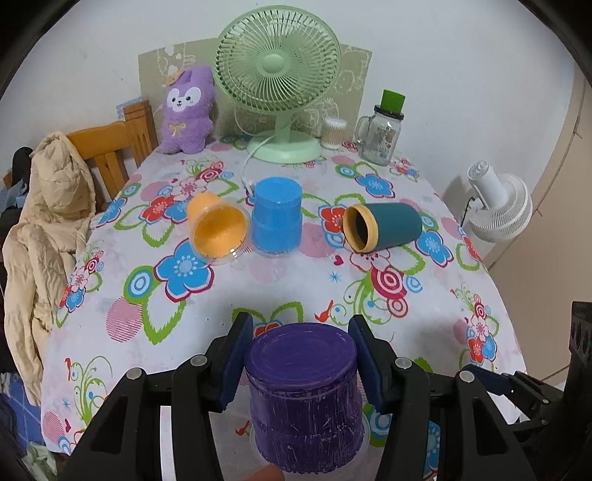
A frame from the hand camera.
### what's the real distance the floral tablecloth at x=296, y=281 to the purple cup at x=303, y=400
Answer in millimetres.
approx 192 millimetres

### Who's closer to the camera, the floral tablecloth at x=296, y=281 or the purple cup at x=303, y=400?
The purple cup is closest.

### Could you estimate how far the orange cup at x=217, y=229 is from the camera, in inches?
Roughly 11.5 inches from the viewpoint.

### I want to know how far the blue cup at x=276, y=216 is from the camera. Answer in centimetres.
The blue cup at x=276, y=216 sits about 24.3 centimetres away.

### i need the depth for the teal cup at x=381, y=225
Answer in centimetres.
I'd say 27.0 centimetres.

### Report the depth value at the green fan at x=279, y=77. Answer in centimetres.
It's about 27.8 centimetres away.

